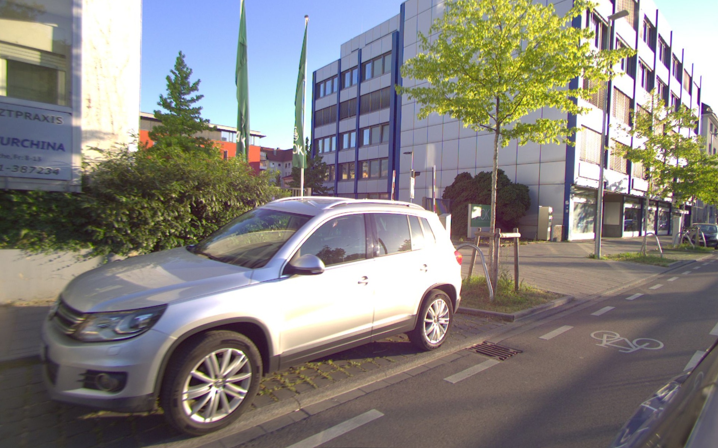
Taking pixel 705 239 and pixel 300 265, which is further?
pixel 705 239

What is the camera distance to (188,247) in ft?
12.6

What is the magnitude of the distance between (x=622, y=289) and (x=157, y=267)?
9.31 meters

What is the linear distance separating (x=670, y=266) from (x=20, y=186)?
1655cm

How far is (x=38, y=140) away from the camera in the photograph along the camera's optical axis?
17.1 ft

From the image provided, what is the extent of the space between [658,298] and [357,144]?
33620 mm

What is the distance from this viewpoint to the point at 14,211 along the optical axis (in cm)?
520

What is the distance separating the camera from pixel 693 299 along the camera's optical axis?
7261 millimetres

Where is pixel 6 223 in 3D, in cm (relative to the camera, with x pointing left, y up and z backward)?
(493, 1, -513)

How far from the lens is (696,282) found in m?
9.31

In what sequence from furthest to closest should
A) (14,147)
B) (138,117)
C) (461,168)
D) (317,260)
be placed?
(461,168) > (138,117) > (14,147) > (317,260)

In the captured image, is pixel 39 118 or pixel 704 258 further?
pixel 704 258

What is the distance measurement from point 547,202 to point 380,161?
18.3 m

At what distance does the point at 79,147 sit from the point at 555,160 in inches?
866

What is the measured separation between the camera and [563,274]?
30.7 ft

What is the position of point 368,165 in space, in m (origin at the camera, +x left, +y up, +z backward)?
(-0.97, 5.73, -38.04)

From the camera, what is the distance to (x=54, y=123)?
5320 mm

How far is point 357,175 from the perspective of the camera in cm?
3914

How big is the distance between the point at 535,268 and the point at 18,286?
416 inches

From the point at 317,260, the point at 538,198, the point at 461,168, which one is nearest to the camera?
the point at 317,260

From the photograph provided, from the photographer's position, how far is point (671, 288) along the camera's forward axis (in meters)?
8.50

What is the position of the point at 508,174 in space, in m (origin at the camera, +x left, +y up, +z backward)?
(-8.19, 2.62, -20.54)

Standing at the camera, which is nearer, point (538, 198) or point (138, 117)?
point (138, 117)
